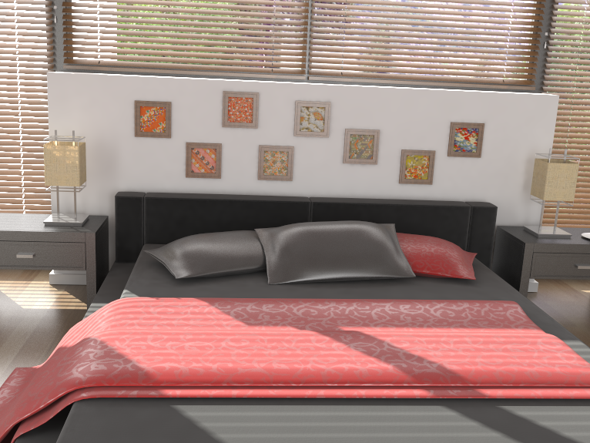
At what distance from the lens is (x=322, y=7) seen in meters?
4.01

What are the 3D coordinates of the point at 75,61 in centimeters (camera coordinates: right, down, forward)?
(-128, -93, 395)

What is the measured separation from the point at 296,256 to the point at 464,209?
120cm

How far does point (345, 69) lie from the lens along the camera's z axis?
410cm

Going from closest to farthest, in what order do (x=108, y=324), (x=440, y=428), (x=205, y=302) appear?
(x=440, y=428), (x=108, y=324), (x=205, y=302)

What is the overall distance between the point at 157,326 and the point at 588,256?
2.46 meters

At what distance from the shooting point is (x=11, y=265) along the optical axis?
11.4 feet

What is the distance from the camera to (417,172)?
402 centimetres

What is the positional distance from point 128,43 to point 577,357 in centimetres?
293

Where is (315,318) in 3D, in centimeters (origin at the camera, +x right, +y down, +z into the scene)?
(8, 38, 268)

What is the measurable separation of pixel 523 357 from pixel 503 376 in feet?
0.61

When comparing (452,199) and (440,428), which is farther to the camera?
(452,199)

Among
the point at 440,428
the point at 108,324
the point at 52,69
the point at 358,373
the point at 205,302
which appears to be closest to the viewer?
the point at 440,428

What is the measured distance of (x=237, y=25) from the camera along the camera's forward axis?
4.00 metres

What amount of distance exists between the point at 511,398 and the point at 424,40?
257cm

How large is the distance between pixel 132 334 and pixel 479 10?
9.57 feet

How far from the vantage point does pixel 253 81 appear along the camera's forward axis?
3.86 meters

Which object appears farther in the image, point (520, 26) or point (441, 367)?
point (520, 26)

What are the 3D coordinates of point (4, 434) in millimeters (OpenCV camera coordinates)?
(-877, 641, 2048)

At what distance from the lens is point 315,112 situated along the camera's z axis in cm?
388

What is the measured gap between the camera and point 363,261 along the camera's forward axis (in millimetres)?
3244

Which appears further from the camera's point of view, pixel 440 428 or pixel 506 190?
pixel 506 190

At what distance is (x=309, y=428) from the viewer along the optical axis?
75.7 inches
